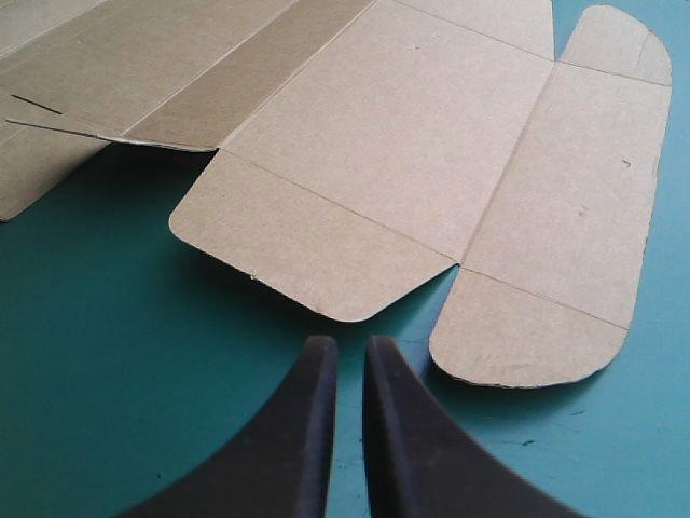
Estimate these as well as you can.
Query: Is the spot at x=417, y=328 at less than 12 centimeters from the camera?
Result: no
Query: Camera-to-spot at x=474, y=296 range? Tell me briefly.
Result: Approximately 31.1 centimeters.
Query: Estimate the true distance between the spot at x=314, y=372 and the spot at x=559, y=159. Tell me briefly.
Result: Estimated: 35.4 centimeters.
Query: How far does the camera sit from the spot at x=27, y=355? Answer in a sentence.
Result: It's roughly 28.5 centimeters from the lens.
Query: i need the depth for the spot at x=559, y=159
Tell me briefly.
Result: Around 40.0 centimeters.
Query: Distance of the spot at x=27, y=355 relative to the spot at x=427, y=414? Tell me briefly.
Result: Roughly 27.1 centimeters in a straight line.
